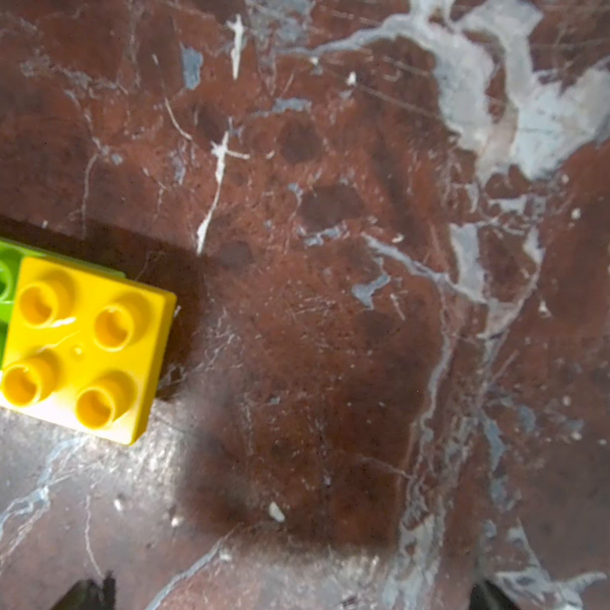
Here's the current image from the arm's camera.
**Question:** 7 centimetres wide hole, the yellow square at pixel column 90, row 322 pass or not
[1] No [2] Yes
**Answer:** [2] Yes

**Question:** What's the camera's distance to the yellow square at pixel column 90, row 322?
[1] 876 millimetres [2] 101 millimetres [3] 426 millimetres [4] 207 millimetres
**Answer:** [2] 101 millimetres

